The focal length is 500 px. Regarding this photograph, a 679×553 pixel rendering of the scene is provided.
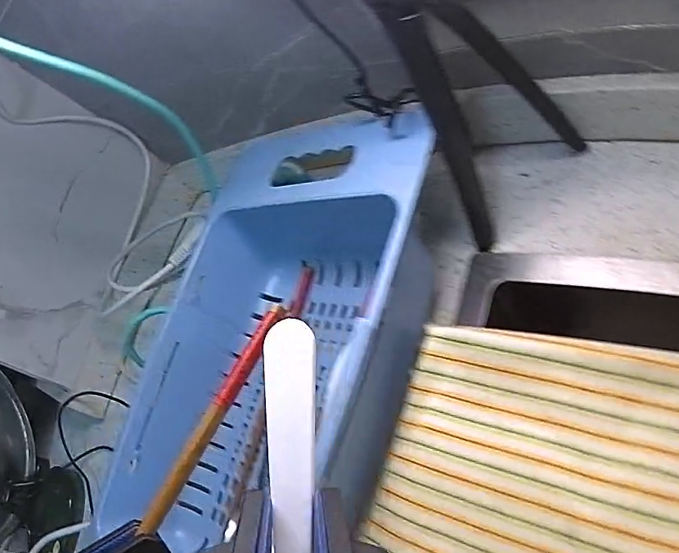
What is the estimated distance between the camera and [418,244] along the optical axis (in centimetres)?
28.9

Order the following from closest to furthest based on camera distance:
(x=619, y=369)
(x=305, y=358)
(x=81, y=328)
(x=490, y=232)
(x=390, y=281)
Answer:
(x=305, y=358) < (x=619, y=369) < (x=390, y=281) < (x=490, y=232) < (x=81, y=328)

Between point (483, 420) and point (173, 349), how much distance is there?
223mm

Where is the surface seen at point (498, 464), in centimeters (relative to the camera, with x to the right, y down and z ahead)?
(7.6, 8.4, 21.5)

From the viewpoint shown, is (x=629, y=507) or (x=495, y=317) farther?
(x=495, y=317)

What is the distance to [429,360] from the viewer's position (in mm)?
258

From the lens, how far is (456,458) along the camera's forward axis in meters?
0.227

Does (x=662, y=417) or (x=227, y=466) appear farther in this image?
(x=227, y=466)

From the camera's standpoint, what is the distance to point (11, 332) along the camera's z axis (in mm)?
441

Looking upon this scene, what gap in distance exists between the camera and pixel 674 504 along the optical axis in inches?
6.30

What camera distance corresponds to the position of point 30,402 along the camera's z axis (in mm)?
568

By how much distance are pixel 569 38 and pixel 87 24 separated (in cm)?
37.5

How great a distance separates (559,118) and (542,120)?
0.99 inches

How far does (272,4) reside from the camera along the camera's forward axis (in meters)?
0.319

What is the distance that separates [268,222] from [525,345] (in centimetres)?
20.3

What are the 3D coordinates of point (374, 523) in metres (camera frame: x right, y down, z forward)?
(0.020, 0.125, 0.237)

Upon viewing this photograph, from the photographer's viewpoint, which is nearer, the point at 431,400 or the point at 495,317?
the point at 431,400

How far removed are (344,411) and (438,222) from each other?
7.07 inches

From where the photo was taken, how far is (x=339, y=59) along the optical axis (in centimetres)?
35.4

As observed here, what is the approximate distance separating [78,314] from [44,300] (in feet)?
0.145

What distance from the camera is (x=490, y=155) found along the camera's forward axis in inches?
14.23

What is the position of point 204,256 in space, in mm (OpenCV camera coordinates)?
(-100, -17, 369)

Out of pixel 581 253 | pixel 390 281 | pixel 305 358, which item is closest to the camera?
pixel 305 358
